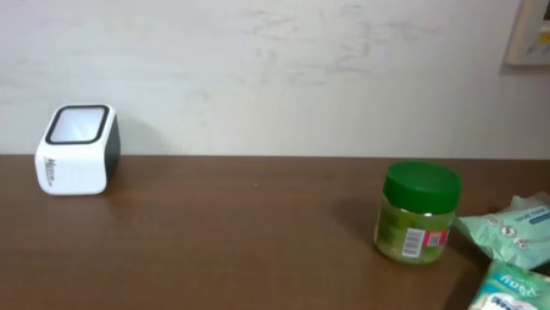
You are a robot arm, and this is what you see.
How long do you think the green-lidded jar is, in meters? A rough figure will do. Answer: 0.10
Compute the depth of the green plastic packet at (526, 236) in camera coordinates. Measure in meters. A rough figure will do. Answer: 0.37
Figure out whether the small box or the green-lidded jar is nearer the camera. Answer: green-lidded jar
